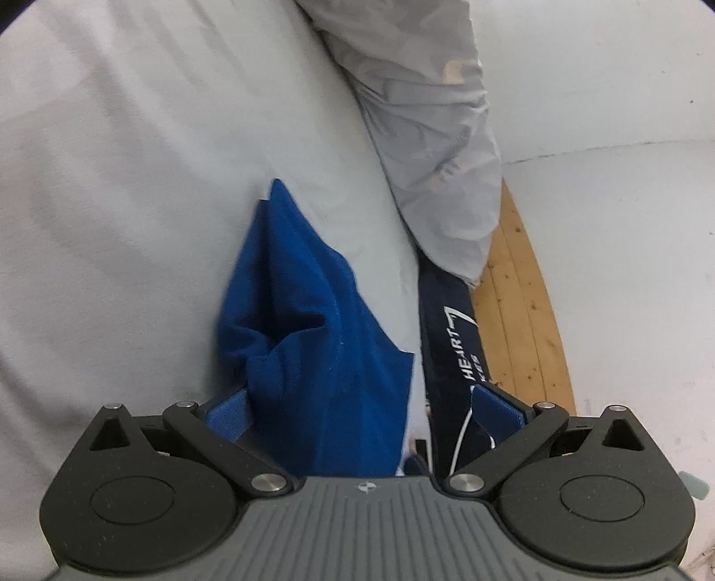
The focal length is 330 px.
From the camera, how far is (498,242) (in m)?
1.167

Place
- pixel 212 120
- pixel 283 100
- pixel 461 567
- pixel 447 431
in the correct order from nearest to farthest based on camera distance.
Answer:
1. pixel 461 567
2. pixel 212 120
3. pixel 283 100
4. pixel 447 431

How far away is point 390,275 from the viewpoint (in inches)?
22.04

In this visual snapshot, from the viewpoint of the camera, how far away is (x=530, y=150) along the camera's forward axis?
130.0cm

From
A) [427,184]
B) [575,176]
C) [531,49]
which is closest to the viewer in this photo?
[427,184]

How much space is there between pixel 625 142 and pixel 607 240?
68.6cm

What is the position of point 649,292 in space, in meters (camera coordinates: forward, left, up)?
(0.878, -1.024, 0.038)

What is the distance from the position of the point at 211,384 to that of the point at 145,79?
0.522 ft

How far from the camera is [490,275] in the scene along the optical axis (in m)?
1.114

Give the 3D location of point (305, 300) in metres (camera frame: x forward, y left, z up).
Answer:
(0.171, 0.032, 0.001)

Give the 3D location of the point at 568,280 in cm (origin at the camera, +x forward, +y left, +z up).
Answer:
(102.9, -71.7, 7.9)

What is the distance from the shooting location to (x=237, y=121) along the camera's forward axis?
0.194 meters

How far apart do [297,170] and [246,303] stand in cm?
16.4

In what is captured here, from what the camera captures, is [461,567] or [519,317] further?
[519,317]

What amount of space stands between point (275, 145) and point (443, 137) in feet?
1.847

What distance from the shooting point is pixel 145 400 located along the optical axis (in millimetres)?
102

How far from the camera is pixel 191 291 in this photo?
0.140 meters

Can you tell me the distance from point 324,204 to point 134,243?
0.238 meters

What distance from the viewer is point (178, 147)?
138mm

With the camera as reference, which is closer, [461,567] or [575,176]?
[461,567]

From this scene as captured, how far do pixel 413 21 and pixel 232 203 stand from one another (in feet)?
1.802

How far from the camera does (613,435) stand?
7.2 centimetres

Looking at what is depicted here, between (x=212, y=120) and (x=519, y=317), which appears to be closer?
(x=212, y=120)
